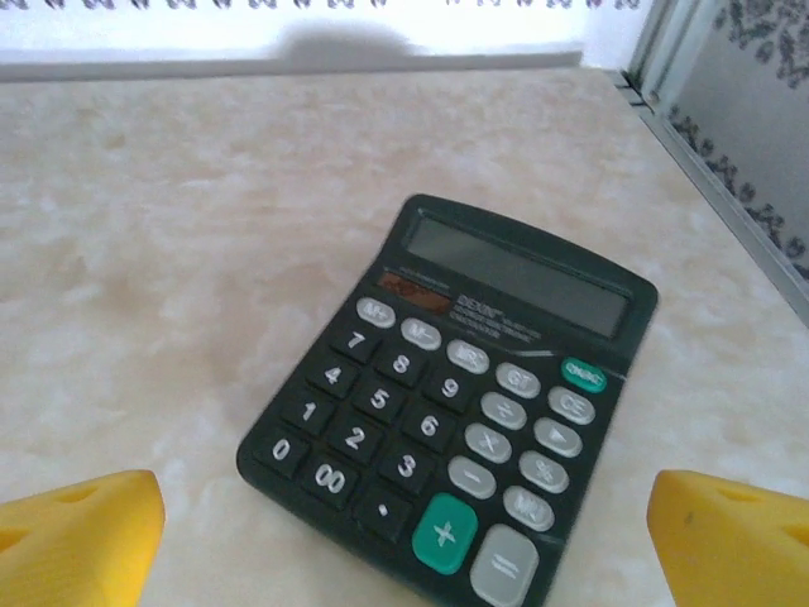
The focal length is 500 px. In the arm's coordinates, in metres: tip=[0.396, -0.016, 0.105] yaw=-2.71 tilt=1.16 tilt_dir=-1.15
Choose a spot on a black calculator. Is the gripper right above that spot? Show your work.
Black calculator: pixel (455, 405)
Where the gripper would land: (399, 596)
Offset right in the image ≈ 0.021 m
Offset up in the image ≈ 0.063 m
Image right, in the arm's axes = (cos(yaw), sin(yaw)) = (cos(-2.71), sin(-2.71)) = (-0.908, -0.418)
Image up, in the arm's axes = (-sin(yaw), cos(yaw)) = (0.418, -0.908)
Move = offset right * image right + offset up * image up = 0.021 * (-0.908, -0.418) + 0.063 * (0.418, -0.908) = (0.007, -0.066) m
Target = tip + move = (0.396, -0.016) + (0.007, -0.066) = (0.403, -0.082) m
Distance to move = sqrt(0.007^2 + (-0.066)^2) = 0.066 m
Lined up (within 0.02 m)? 0.066 >= 0.02, so no
